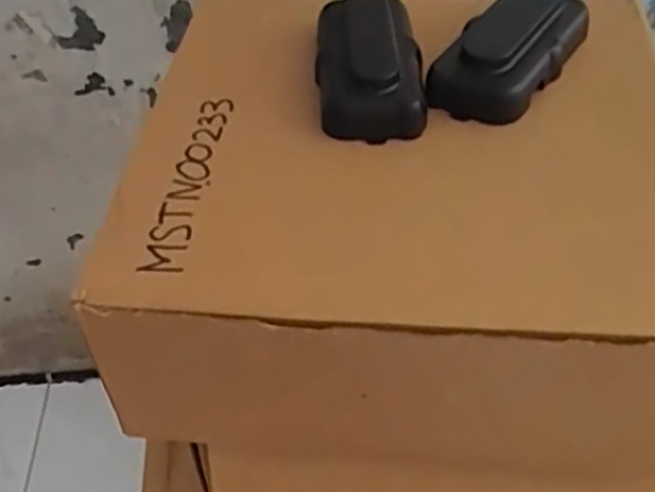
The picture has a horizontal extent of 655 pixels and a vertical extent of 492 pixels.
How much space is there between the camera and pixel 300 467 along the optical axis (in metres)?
0.380

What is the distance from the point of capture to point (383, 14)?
399 millimetres

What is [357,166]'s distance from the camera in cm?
36.6

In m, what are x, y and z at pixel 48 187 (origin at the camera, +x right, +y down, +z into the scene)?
(-0.458, -0.096, 1.272)

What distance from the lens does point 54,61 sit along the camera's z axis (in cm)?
110.6

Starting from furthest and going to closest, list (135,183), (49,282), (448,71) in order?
(49,282) > (448,71) > (135,183)

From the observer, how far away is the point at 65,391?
1574mm

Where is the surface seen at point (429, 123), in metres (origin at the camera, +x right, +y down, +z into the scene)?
(0.050, -0.059, 0.380)

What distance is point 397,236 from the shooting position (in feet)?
1.127

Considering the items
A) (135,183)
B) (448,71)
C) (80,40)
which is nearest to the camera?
(135,183)

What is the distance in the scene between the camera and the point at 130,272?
12.50 inches

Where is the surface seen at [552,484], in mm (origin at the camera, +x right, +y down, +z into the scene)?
(103, 108, 362)

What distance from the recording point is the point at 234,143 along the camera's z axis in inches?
14.74

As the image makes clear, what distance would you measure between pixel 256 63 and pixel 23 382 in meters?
1.358

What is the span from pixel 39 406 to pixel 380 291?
4.609ft

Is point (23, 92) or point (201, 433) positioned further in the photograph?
point (23, 92)

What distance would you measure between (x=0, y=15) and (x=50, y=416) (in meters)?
0.813

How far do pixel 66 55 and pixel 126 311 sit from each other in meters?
0.890

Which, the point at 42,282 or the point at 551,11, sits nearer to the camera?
the point at 551,11

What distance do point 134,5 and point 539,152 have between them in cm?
81.7

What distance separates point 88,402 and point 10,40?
765 mm

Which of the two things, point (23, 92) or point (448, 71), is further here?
point (23, 92)

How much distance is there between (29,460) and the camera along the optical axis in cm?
147.8
